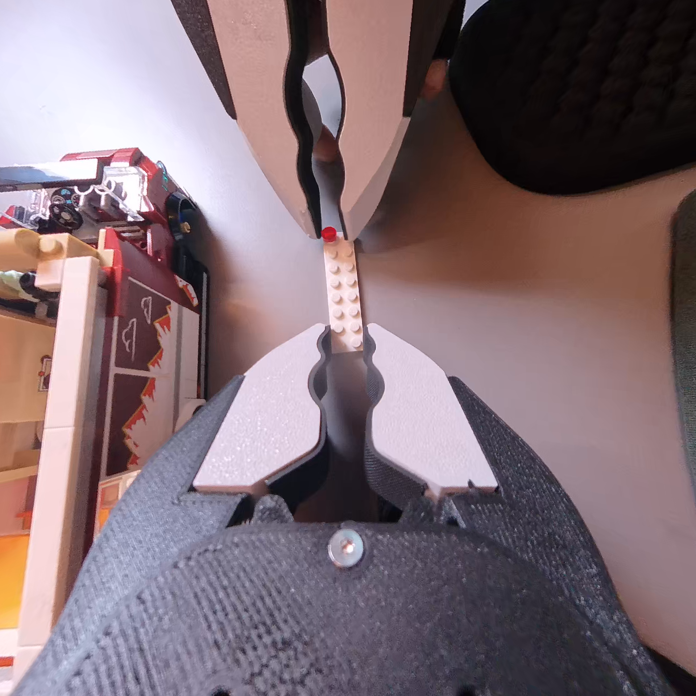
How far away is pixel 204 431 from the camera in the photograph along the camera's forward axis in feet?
0.25

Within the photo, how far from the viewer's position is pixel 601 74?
0.487 feet

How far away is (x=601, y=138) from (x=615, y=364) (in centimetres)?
11.1

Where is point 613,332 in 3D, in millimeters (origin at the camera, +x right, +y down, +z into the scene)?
(131, -8, 144)

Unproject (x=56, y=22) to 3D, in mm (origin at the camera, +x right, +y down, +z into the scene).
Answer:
(-191, -214, 192)

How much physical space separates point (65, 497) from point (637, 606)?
0.691ft

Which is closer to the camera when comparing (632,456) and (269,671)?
(269,671)

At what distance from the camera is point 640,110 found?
0.470ft

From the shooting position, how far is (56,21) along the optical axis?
192 millimetres

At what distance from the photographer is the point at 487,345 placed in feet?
0.48

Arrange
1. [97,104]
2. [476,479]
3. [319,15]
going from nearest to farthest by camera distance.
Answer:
[476,479] → [319,15] → [97,104]

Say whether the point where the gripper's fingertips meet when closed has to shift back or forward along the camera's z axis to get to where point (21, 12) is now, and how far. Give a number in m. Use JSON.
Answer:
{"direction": "forward", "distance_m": 0.050}

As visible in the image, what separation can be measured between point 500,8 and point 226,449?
0.25 meters

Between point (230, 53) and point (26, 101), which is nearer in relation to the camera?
point (230, 53)

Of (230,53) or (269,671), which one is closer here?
(269,671)

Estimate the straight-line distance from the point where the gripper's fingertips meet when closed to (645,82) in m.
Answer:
0.19

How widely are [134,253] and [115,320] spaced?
0.092ft

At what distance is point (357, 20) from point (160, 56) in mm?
174

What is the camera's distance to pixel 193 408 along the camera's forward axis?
127 mm

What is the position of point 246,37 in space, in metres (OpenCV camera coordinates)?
(-0.034, -0.104, 0.097)

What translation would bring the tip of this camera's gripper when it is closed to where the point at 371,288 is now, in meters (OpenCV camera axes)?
(0.013, -0.022, 0.008)

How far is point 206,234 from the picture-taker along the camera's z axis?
16.1 cm

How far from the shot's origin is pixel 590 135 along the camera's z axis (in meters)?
0.14

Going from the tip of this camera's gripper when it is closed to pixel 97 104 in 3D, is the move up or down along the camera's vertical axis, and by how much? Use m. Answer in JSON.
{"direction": "up", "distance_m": 0.140}

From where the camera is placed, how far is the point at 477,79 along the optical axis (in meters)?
0.16

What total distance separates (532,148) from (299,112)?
11.7cm

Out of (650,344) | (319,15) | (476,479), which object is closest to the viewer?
(476,479)
